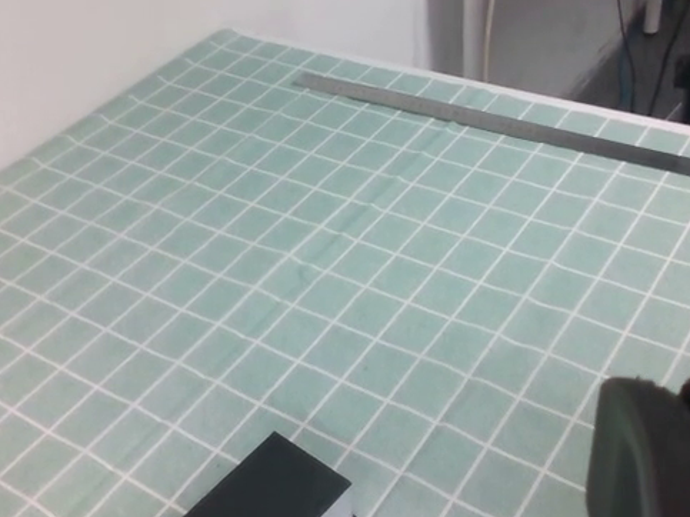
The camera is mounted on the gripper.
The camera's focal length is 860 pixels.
> I'm wondering how far the white table at (480, 4) is from the grey metal strip at (509, 124). (Unit: mm) Roughly is fine. Format: JSON
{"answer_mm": 759}
> Depth check: which is nearer the camera, the spot at (170, 419) or the grey metal strip at (509, 124)? Format: JSON
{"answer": "spot at (170, 419)"}
> How far from the camera would you say the white table at (480, 4) is? (Unit: mm) Roughly is fine. Format: JSON
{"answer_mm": 1522}
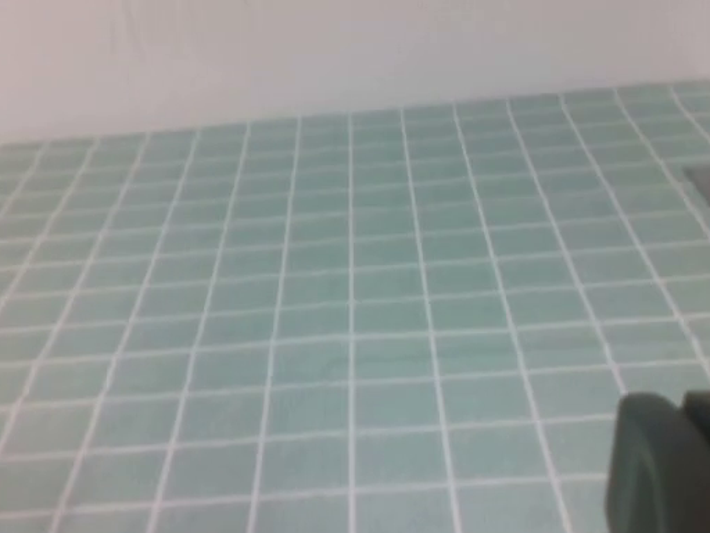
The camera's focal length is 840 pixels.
> I'm wondering how far the spot at (448, 483) is from the spot at (359, 124). (Unit: mm) Roughly is fine. Format: JSON
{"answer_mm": 466}
> Depth check: which is nearer the camera, the spot at (559, 250) or the spot at (156, 385)? Format: JSON
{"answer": "spot at (156, 385)"}
> How far from the camera would you say the spot at (52, 183) is? (Unit: mm) Roughly is fine. Format: JSON
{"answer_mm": 763}
